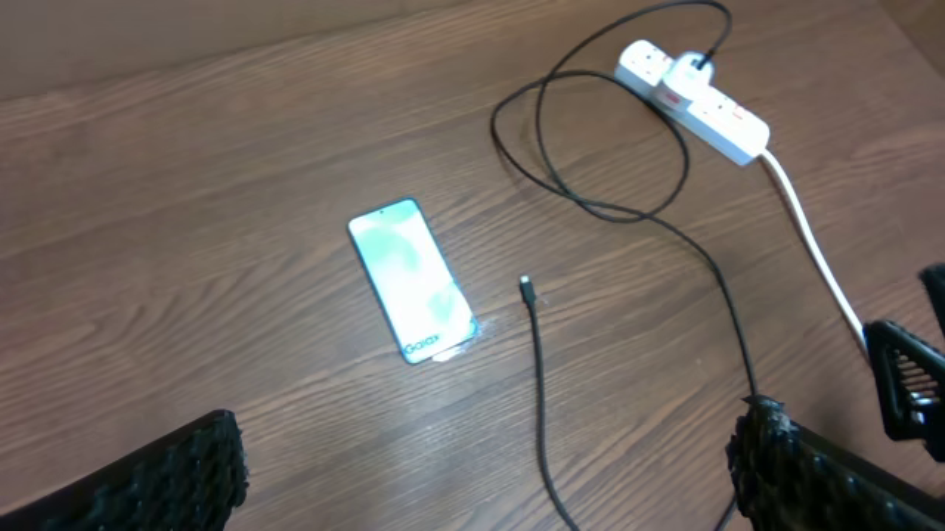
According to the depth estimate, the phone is 46.4 cm from the camera.
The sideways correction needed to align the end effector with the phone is 4.8 cm left.
